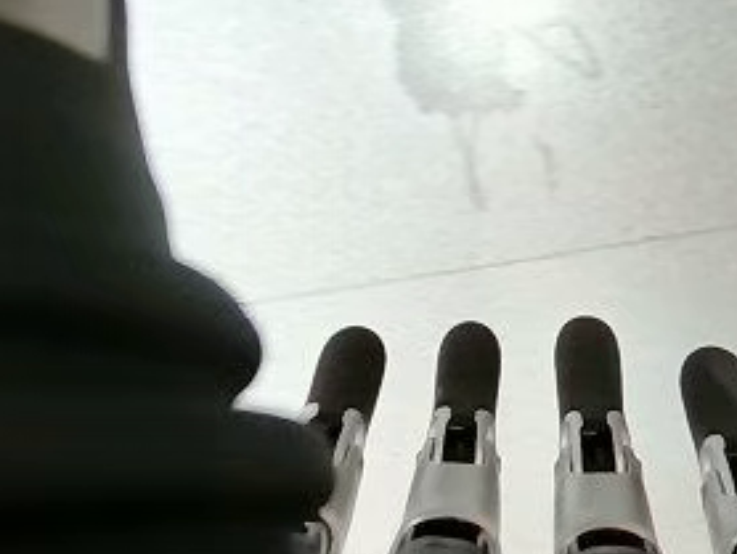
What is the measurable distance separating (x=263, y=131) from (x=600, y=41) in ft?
0.96

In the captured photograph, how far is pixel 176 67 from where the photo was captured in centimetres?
68.8

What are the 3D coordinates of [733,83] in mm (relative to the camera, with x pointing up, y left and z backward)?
(168, -317, -673)

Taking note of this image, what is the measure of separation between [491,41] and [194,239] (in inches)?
12.21

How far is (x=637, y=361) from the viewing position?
0.81m

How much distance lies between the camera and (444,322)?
794mm

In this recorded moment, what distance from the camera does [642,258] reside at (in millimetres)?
754

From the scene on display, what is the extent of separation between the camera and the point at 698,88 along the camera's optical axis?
675 millimetres

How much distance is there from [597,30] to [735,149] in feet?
0.57

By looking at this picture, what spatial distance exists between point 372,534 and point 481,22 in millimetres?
546

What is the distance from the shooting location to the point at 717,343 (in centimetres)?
79.4

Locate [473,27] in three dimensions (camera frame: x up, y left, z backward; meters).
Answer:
(0.206, -0.085, -0.659)

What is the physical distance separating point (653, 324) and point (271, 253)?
0.37 metres

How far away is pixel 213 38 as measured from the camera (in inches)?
26.59

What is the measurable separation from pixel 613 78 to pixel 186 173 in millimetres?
372

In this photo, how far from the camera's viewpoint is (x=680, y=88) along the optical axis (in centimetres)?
67.6

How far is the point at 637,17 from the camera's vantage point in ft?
2.13

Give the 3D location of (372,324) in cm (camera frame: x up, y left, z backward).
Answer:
(-4.3, -0.6, -79.5)
